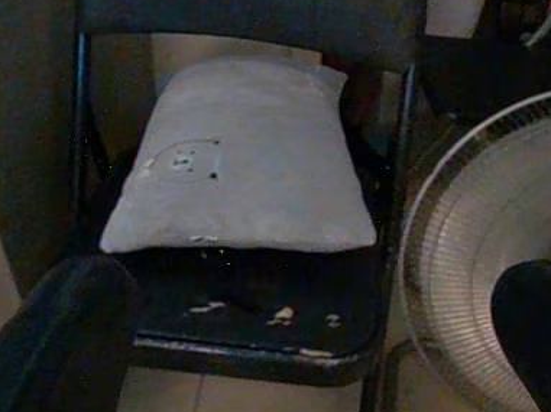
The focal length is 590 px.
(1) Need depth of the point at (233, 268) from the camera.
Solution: 64.5 cm
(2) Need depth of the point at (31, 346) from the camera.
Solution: 6.9 cm
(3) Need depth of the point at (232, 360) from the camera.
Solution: 56.4 cm
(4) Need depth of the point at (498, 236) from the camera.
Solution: 68.9 cm
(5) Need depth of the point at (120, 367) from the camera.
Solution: 9.5 cm
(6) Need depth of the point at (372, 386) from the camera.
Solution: 68.3 cm
